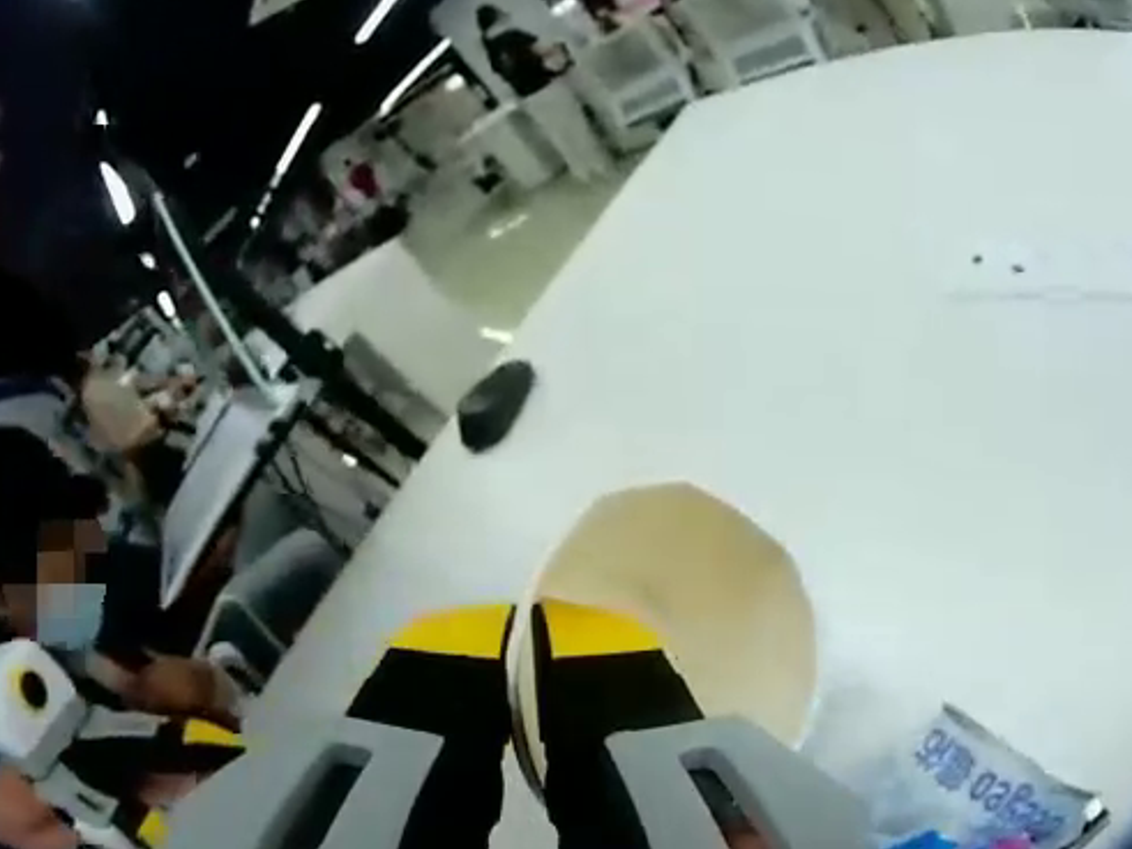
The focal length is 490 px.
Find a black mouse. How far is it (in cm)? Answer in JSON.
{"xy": [487, 409], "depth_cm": 43.5}
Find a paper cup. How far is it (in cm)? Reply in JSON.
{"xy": [667, 554], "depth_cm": 12.9}
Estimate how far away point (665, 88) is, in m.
2.202
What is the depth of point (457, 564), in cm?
35.5
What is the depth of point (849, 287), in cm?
28.9
